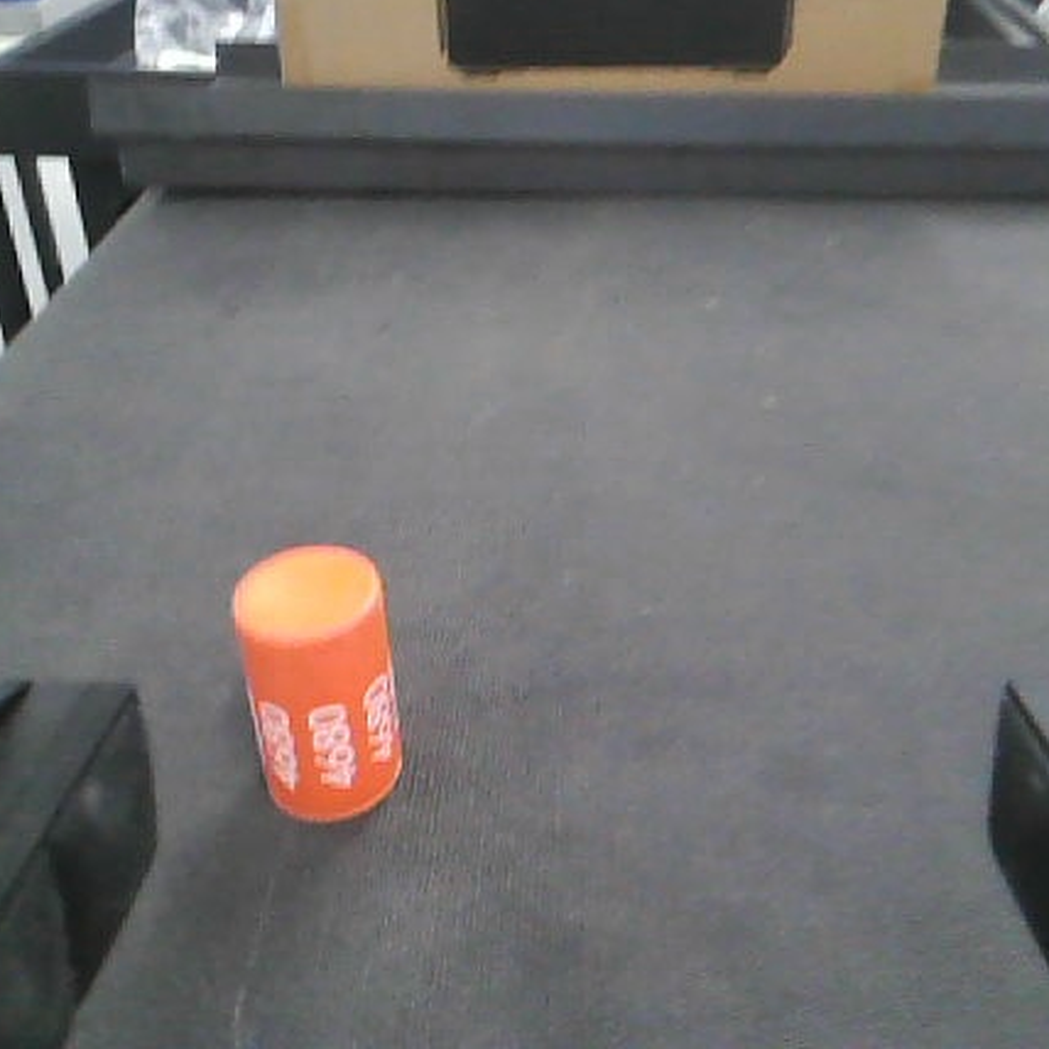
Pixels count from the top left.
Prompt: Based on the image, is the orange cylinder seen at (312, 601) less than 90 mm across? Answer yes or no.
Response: yes

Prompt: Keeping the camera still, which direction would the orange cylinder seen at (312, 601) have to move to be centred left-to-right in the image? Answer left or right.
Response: right

